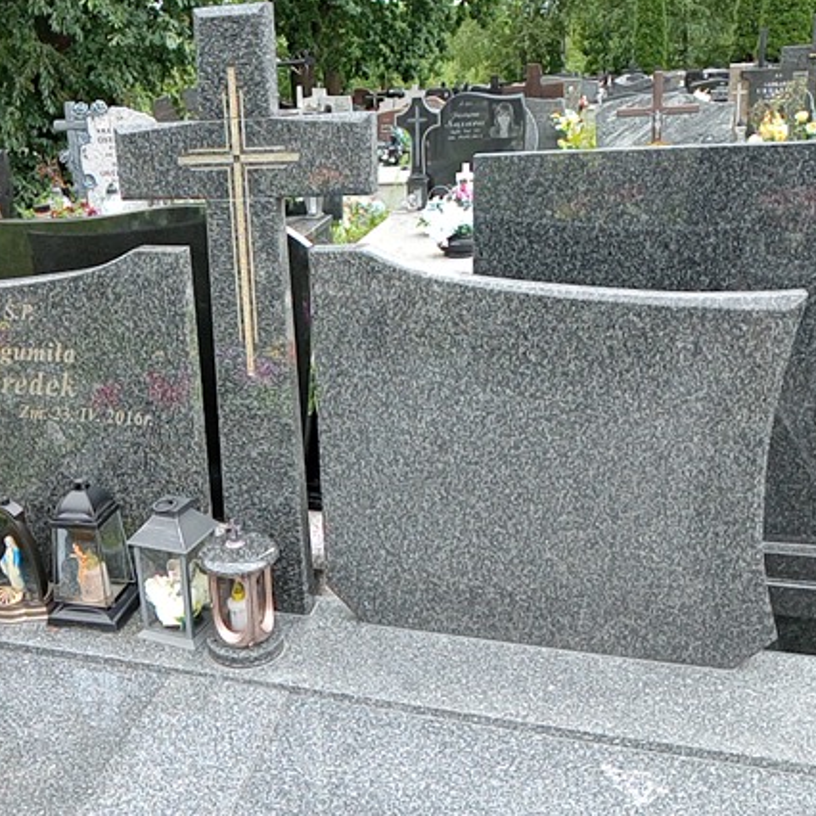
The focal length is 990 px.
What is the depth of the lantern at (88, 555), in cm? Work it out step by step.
Edges: (95, 483), (93, 629)
Real span ≈ 29.5 cm
Apparent span = √((95 - 93)² + (629 - 483)²) = 146 px
Depth = focal length · real span / apparent span = 990 · 29.5 / 146 = 200.0 cm
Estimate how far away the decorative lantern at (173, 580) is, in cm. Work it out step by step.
Edges: (178, 495), (159, 643)
Real span ≈ 29.1 cm
Apparent span = √((178 - 159)² + (643 - 495)²) = 149 px
Depth = focal length · real span / apparent span = 990 · 29.1 / 149 = 193.3 cm
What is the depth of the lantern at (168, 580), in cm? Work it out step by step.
Edges: (180, 496), (160, 643)
Real span ≈ 29.0 cm
Apparent span = √((180 - 160)² + (643 - 496)²) = 148 px
Depth = focal length · real span / apparent span = 990 · 29.0 / 148 = 194.0 cm
